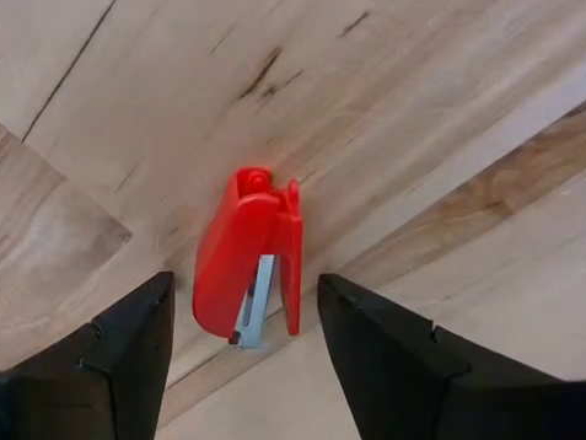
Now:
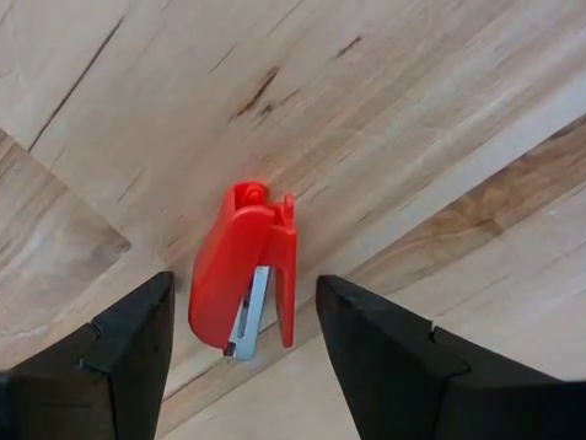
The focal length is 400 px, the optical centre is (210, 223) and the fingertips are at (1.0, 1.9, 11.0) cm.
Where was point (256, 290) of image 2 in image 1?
[261, 279]
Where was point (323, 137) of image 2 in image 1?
[329, 118]
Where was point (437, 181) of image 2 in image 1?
[447, 163]
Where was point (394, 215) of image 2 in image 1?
[402, 199]
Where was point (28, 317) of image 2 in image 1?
[30, 309]
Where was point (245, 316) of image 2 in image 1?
[250, 305]
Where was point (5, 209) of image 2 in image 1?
[1, 201]
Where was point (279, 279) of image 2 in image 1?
[284, 267]
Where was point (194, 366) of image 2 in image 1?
[199, 354]
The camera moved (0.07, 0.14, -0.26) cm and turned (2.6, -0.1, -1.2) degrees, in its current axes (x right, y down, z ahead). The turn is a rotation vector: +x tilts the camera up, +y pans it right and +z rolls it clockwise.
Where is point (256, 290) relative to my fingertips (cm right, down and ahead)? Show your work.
Same point in image 1: (261, 279)
Lens distortion: small
With the camera's turn undone = (261, 279) rotated by (-2.6, 0.1, 1.2) degrees = (261, 299)
Parallax in y = 299 − 290 = 9 px, too small to triangulate
Estimated depth ≈ 9.3 cm
Right of the camera = (x − centre x) × depth / focal length = (256 − 210) × 9.3 / 400 = 1.1 cm
Down from the camera = (y − centre y) × depth / focal length = (290 − 223) × 9.3 / 400 = 1.6 cm
From the fingertips = (right, down, depth) − fingertips = (1.1, 1.6, 9.3) − (1.0, 1.9, 11.0) = (0.1, -0.3, -1.7) cm
Between the fingers? yes
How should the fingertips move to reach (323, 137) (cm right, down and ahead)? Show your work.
Same point in image 1: (329, 118)
Lens distortion: small
With the camera's turn undone = (329, 118) rotated by (-2.6, 0.1, 1.2) degrees = (330, 140)
Parallax in x = 330 − 323 = 7 px, too small to triangulate
Estimated depth ≈ 9.1 cm
Right of the camera = (x − centre x) × depth / focal length = (323 − 210) × 9.1 / 400 = 2.6 cm
Down from the camera = (y − centre y) × depth / focal length = (137 − 223) × 9.1 / 400 = -2.0 cm
From the fingertips = (right, down, depth) − fingertips = (2.6, -2.0, 9.1) − (1.0, 1.9, 11.0) = (1.6, -3.9, -1.9) cm
Between the fingers? no
